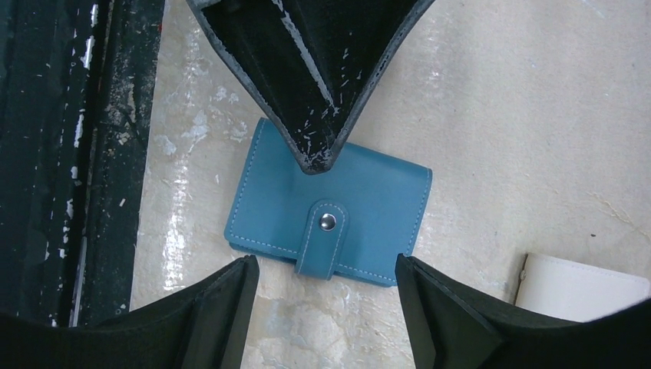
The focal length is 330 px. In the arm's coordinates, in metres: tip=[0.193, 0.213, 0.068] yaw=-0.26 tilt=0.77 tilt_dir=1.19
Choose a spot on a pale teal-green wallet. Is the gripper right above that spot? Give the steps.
Pale teal-green wallet: at (331, 222)
Spot straight below the gripper: (318, 255)
Error right in the image: about 0.007 m
Error up in the image: about 0.019 m
Image right, in the arm's axes = (cos(yaw), sin(yaw)) = (cos(-0.26), sin(-0.26)) = (0.966, -0.257)
Image up, in the arm's axes = (-sin(yaw), cos(yaw)) = (0.257, 0.966)
Move = error right * image right + error up * image up = 0.007 * (0.966, -0.257) + 0.019 * (0.257, 0.966) = (0.012, 0.017) m
Goal = tip + move = (0.193, 0.213) + (0.012, 0.017) = (0.205, 0.230) m
Length of the move = sqrt(0.012^2 + 0.017^2) = 0.021 m
Lined up (within 0.02 m)? 0.021 >= 0.02, so no
